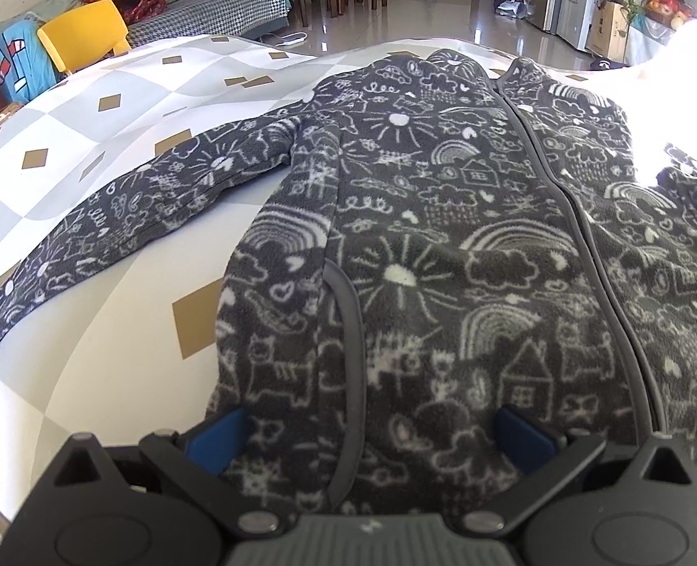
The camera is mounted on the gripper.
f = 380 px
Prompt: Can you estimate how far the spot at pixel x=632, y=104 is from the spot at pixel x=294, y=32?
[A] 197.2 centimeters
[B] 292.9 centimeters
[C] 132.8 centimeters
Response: [A] 197.2 centimeters

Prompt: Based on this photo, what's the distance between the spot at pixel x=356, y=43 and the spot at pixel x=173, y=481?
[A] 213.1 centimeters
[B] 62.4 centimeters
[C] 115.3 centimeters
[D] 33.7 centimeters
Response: [A] 213.1 centimeters

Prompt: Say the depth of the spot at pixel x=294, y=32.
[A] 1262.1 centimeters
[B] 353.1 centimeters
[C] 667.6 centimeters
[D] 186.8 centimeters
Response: [D] 186.8 centimeters

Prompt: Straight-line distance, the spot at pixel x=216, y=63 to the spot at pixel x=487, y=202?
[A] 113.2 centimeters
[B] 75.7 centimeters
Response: [B] 75.7 centimeters

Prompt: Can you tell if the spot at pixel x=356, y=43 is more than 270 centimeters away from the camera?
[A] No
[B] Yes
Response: [A] No

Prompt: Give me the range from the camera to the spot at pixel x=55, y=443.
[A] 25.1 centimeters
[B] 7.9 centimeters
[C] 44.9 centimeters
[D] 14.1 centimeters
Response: [D] 14.1 centimeters

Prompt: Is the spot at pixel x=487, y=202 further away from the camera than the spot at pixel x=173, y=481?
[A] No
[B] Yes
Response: [B] Yes

